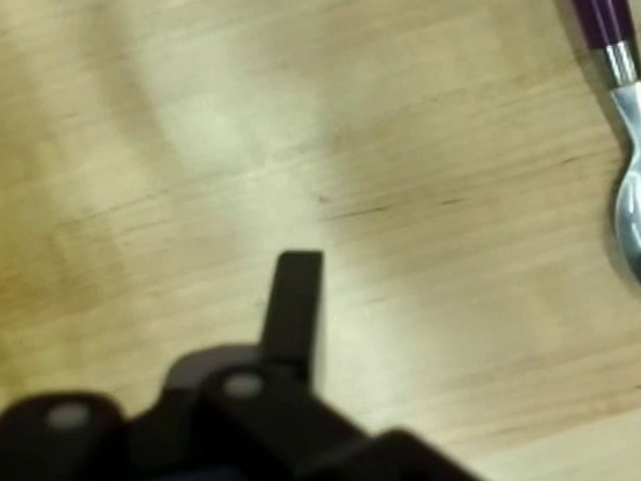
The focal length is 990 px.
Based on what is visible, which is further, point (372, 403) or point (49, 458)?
point (372, 403)

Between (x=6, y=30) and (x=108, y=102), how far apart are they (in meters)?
0.035

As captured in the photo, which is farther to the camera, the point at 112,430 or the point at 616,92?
the point at 616,92

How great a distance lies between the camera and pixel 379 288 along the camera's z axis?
301 mm

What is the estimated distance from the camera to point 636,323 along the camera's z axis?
29.6 cm

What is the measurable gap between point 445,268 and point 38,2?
14.2cm

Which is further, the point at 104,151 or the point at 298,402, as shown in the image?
the point at 104,151

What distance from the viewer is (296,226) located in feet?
0.980

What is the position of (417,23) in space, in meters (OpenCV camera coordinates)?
(0.028, -0.063, 0.284)

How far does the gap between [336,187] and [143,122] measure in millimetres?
60

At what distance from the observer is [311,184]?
0.296 metres

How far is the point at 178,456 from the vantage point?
11.4 centimetres

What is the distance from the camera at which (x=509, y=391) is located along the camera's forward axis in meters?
0.304

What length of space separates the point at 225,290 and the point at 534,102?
0.358ft

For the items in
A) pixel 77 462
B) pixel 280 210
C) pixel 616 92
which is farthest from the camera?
pixel 280 210

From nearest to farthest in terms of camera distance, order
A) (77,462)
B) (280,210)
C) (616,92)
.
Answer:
(77,462) < (616,92) < (280,210)

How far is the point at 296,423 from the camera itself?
4.32 inches

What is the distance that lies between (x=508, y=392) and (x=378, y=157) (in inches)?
3.30

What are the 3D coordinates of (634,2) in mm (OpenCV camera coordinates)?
(92, -70, 277)

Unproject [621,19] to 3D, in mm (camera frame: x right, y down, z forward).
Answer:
(85, -62, 267)

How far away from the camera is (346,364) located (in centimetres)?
30.6

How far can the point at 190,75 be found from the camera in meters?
0.292

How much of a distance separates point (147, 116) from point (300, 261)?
0.155m
